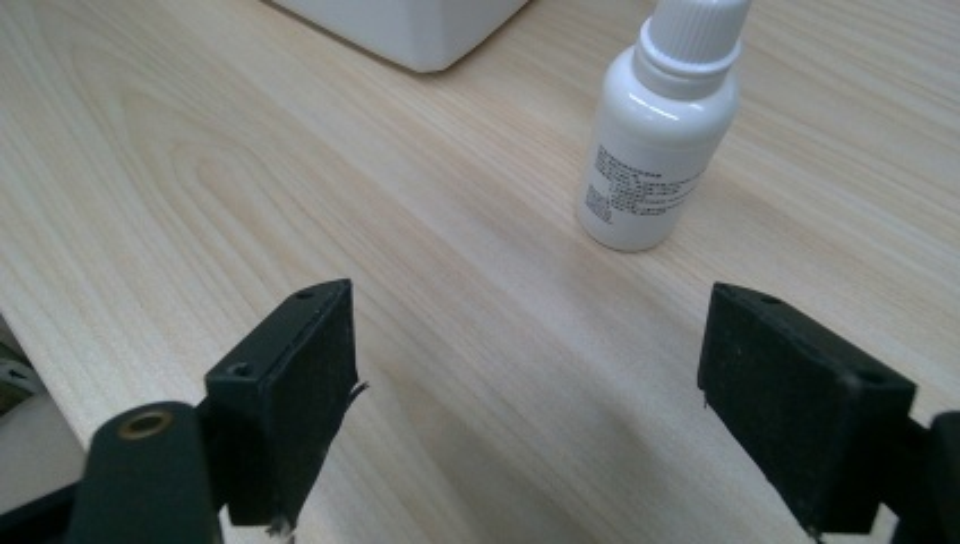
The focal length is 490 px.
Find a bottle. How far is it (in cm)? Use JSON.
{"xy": [671, 91], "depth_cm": 10.3}
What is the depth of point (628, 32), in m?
0.198
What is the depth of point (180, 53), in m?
0.196
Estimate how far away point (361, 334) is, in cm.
13.8
